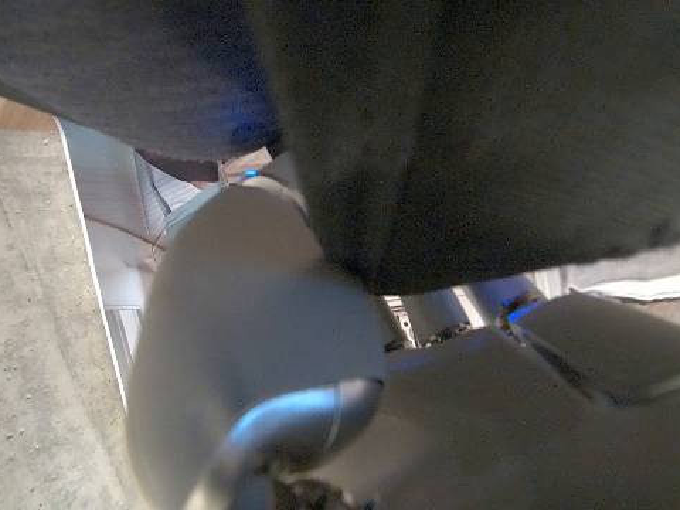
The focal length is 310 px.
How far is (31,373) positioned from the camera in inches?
20.81

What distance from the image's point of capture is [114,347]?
0.549m

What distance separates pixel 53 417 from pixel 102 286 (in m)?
0.259

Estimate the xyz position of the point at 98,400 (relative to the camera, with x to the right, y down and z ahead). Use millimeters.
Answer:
(-518, 286, 614)

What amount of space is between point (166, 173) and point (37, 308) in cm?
35.6

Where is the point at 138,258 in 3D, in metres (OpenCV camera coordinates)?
(-0.413, 0.007, 0.604)

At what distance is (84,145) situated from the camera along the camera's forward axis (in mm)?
544

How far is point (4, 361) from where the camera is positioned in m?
0.500

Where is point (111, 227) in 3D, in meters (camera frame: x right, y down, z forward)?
(-0.437, -0.048, 0.562)

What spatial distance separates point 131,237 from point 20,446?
0.393 meters

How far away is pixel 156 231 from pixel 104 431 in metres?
0.410

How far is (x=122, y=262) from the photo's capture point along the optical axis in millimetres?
576

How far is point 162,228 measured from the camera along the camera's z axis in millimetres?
607

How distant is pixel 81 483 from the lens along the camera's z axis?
0.562 m

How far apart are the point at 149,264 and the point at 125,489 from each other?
1.513 ft

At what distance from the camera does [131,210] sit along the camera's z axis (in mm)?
592

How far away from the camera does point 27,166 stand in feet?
1.907

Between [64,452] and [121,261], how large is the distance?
0.361 metres

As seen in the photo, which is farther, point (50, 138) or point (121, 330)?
point (50, 138)
